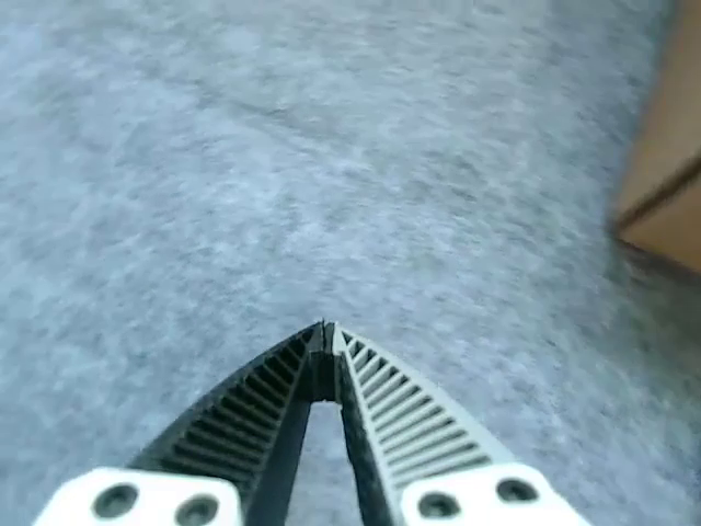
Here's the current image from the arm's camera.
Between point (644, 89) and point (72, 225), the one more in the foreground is point (72, 225).
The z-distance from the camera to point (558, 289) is 15 cm.
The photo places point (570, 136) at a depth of 17 cm.
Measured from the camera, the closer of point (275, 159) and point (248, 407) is point (248, 407).
